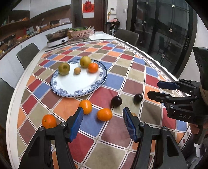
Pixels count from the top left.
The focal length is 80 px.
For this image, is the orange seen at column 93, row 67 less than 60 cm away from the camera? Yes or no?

Yes.

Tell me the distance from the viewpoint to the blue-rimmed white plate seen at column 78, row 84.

About 25.9 cm.

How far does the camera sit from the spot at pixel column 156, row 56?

About 115.5 cm.

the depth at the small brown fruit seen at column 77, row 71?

About 28.5 cm.

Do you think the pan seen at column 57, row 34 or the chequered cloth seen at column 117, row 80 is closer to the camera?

The chequered cloth.

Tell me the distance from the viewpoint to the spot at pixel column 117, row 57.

About 40.9 cm.

